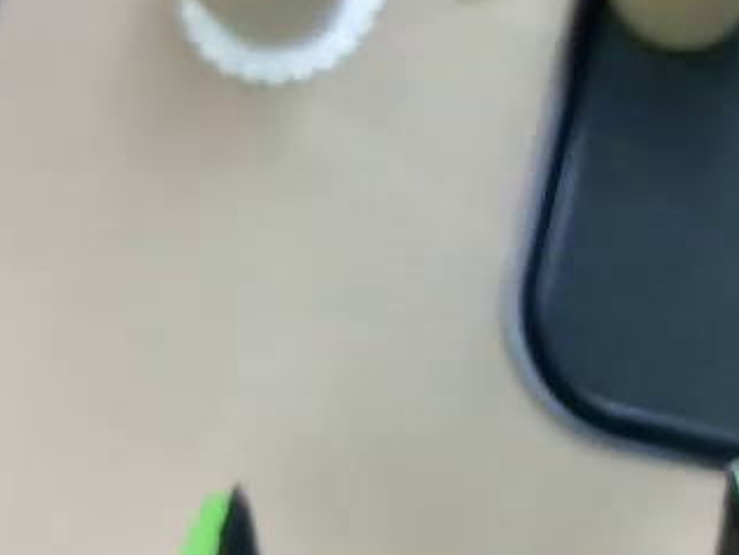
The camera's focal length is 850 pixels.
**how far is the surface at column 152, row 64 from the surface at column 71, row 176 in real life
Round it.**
7 cm

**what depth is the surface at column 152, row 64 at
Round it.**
39 cm

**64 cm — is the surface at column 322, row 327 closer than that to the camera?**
yes

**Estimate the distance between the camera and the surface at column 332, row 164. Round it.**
37 cm

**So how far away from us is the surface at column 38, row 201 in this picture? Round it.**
39 cm

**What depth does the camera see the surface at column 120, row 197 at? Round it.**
38 cm

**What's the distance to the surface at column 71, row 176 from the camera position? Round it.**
39 cm

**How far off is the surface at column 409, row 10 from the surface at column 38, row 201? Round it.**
20 cm

